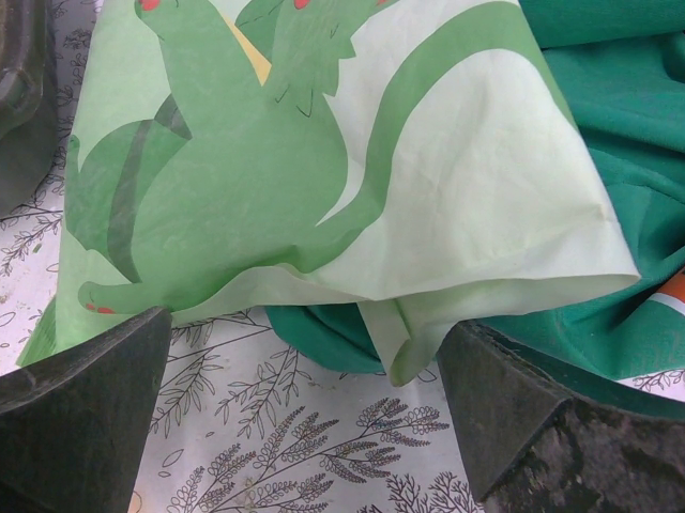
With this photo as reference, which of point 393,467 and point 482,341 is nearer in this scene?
point 482,341

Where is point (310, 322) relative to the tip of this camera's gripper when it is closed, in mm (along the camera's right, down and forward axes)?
(3, 2, 8)

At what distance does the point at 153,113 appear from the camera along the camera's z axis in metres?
0.17

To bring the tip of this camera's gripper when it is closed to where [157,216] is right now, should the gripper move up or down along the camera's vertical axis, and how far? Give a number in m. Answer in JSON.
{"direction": "up", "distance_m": 0.034}

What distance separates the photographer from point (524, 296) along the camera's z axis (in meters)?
0.10

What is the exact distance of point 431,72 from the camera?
0.11 meters

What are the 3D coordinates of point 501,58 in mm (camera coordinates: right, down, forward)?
(33, -41, 99)

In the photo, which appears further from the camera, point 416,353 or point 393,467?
point 393,467

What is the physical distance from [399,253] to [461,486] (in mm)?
106

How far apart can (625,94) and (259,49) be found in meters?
0.14

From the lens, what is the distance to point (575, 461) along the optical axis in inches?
2.96

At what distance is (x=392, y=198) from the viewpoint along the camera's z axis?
0.397ft

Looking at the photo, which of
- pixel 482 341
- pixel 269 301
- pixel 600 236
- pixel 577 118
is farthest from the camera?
pixel 577 118

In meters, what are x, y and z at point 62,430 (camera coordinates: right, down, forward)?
(-0.052, 0.032, 0.080)

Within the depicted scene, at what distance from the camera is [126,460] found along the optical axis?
0.11m

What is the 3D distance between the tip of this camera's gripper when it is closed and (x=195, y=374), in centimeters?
6.4

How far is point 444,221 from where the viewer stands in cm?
10.2

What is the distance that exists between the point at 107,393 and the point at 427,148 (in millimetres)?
92

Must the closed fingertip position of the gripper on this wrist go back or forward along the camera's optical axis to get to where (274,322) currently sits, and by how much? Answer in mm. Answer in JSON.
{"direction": "forward", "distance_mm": 19}

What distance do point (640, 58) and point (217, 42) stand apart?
0.552 feet

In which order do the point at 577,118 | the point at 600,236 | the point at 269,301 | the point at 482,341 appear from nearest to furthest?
the point at 600,236
the point at 482,341
the point at 269,301
the point at 577,118

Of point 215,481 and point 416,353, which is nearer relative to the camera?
point 416,353

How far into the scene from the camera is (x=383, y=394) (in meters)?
0.18

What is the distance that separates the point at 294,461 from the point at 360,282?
0.09 meters

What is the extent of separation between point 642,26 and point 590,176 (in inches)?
5.28

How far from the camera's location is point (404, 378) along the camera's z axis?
0.419 feet

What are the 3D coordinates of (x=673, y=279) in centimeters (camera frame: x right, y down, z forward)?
(10.3, 0.7, 15.2)
